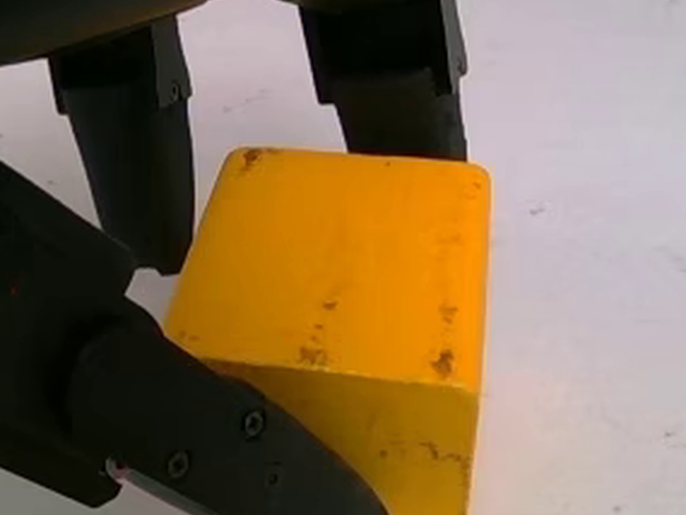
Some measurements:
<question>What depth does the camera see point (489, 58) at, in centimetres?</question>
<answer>29.8 centimetres</answer>
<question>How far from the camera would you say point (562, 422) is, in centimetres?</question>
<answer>19.8 centimetres</answer>
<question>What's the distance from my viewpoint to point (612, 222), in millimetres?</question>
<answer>243 millimetres</answer>
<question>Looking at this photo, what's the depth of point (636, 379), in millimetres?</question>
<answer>206 millimetres</answer>
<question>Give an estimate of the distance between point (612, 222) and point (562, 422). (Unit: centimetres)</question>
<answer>6.5 centimetres</answer>
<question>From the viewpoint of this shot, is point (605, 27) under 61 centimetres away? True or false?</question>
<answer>true</answer>
